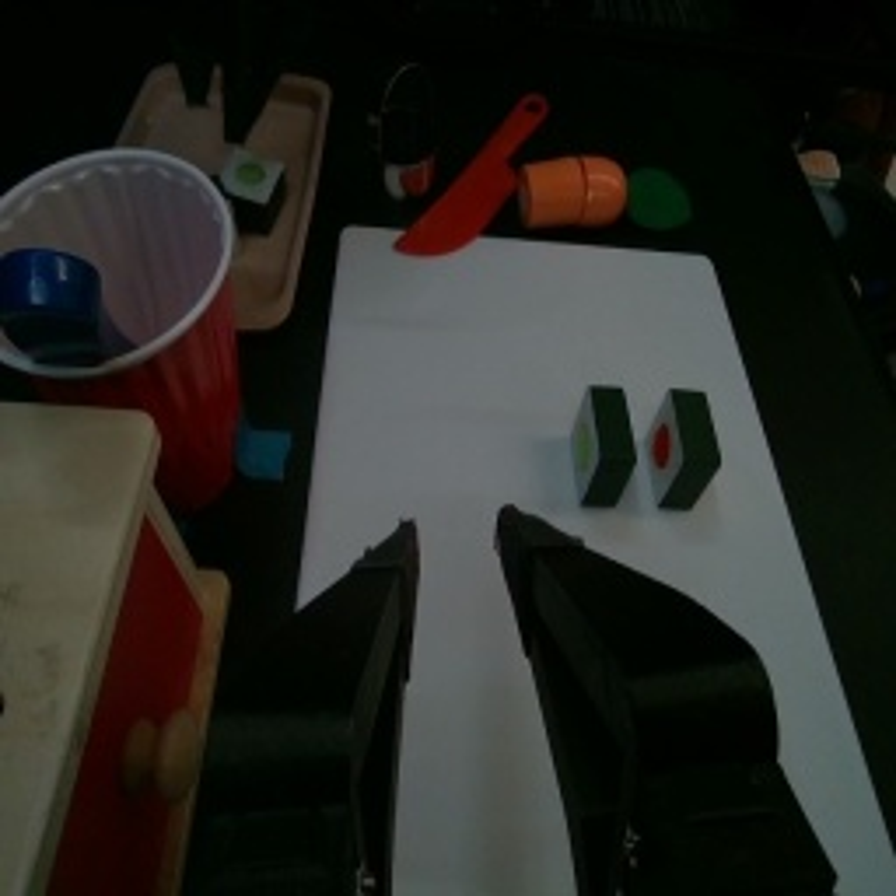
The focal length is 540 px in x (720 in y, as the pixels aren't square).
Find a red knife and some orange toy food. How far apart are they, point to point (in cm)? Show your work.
Red knife: pixel (474, 187), depth ~ 37.7 cm
Orange toy food: pixel (579, 187), depth ~ 34.7 cm
Difference across the image ~ 6.7 cm
Depth difference = 37.7 - 34.7 = 3.0 cm
Distance = sqrt(difference across the image**2 + depth difference**2) = sqrt(6.7**2 + 3.0**2) = 7.3 cm
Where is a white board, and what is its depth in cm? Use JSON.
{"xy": [474, 390], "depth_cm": 30.1}
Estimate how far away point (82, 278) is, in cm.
13.1
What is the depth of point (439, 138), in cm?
40.7
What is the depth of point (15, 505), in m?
0.15
